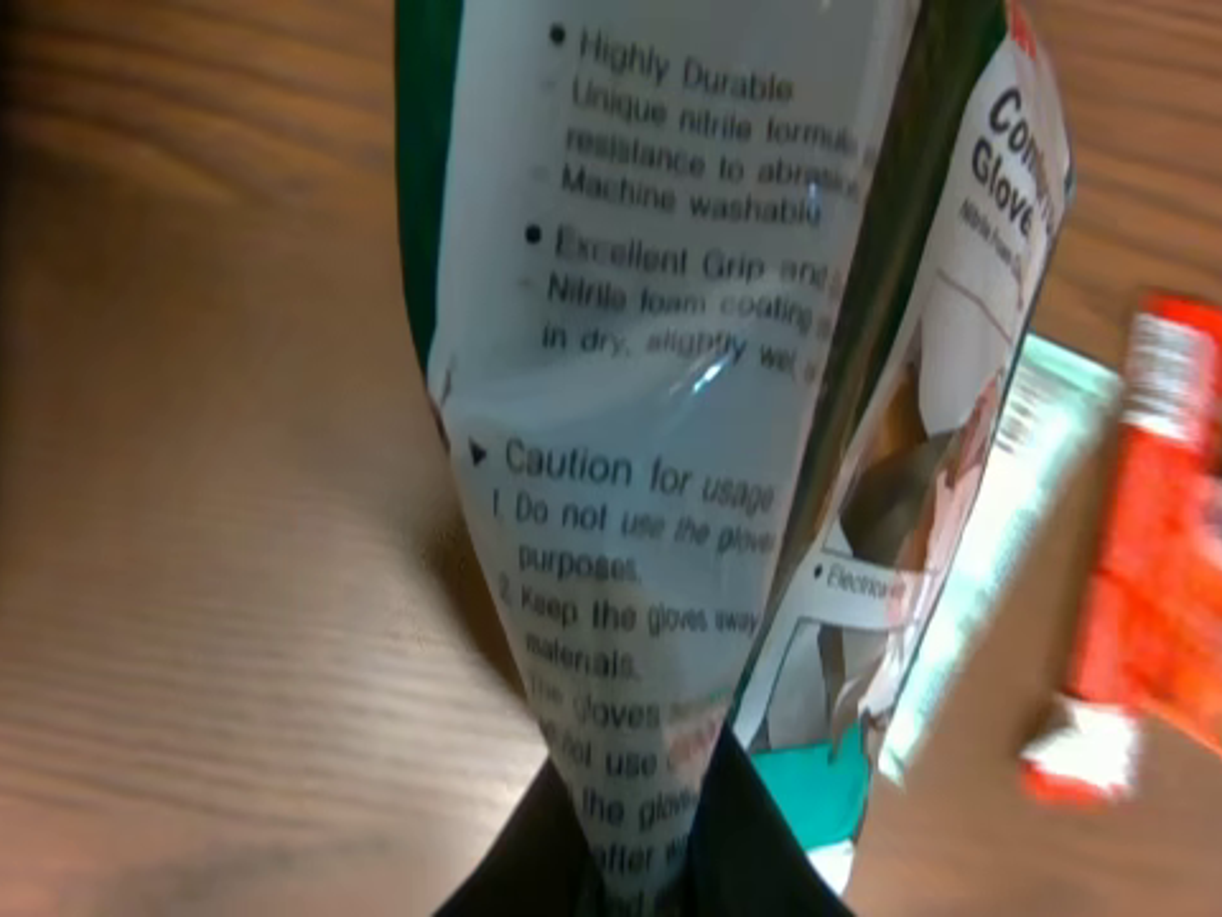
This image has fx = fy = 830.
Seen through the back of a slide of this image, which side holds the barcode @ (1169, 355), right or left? left
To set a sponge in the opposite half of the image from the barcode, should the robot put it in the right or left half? left
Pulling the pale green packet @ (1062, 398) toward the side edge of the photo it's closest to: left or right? right
